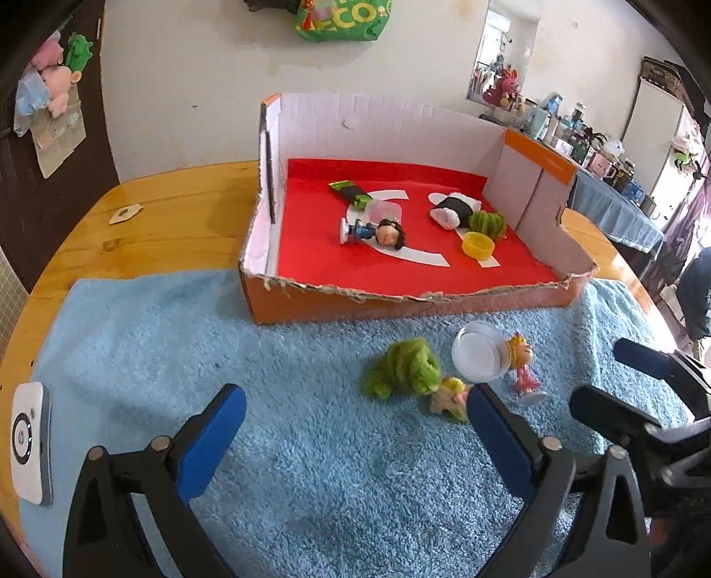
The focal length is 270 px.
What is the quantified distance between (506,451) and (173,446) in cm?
10.6

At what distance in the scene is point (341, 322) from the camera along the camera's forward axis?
170mm

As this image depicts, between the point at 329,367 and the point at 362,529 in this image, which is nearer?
the point at 362,529

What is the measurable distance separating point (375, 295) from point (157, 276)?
17.6 centimetres

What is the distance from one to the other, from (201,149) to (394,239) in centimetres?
125.7

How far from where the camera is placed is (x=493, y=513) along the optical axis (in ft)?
0.33

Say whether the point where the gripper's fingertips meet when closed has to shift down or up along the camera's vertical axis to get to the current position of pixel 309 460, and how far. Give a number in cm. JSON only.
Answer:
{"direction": "down", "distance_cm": 3.9}

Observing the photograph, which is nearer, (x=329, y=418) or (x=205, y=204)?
(x=329, y=418)

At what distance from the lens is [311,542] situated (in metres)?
0.09

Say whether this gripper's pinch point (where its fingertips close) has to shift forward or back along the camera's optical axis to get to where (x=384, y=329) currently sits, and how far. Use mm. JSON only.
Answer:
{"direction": "forward", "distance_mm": 40}

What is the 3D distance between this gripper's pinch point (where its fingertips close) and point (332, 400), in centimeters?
2.1

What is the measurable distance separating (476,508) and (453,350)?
3.89 inches

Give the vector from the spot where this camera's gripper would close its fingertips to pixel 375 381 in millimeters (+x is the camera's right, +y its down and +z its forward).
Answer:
(10, 3, 8)

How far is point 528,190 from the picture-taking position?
24.5 cm

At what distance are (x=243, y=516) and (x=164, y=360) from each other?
10.3 centimetres

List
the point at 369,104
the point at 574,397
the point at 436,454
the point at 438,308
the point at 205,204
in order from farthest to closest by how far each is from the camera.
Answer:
the point at 205,204 > the point at 369,104 > the point at 438,308 > the point at 436,454 > the point at 574,397

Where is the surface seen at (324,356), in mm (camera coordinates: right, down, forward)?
(-19, 27, 155)

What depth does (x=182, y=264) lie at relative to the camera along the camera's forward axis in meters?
0.20

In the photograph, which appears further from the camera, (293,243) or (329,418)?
(293,243)

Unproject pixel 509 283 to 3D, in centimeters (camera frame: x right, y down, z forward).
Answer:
(12.9, -2.1, 20.5)

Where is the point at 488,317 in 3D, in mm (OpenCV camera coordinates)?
(98, 7, 187)

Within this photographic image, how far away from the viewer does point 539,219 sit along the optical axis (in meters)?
0.24

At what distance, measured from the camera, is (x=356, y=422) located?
0.13 m

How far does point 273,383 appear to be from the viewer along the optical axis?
5.55 inches

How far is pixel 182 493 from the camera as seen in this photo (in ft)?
0.17

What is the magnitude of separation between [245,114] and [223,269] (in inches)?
44.20

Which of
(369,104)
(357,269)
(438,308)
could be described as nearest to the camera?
(438,308)
